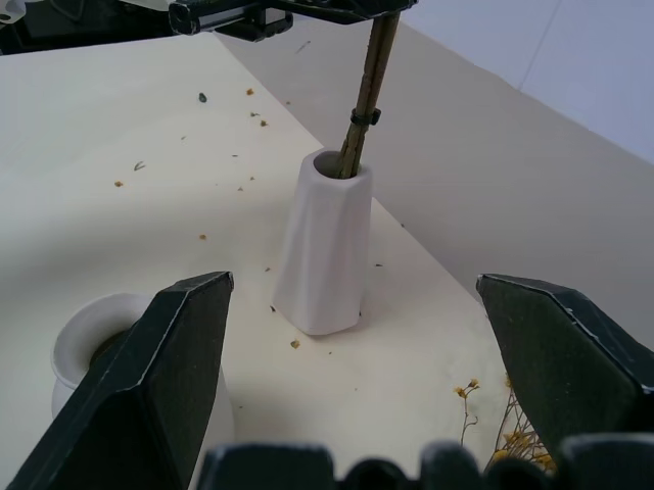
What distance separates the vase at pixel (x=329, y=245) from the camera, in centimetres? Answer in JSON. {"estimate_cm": 26.6}
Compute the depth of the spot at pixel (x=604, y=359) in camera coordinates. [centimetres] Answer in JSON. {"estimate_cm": 6.3}
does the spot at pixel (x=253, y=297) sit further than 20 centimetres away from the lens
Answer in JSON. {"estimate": true}
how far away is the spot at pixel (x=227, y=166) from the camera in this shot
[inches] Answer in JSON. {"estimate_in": 18.5}
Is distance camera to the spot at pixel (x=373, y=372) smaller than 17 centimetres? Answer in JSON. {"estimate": false}
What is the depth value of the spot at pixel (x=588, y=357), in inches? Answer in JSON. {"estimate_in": 2.6}
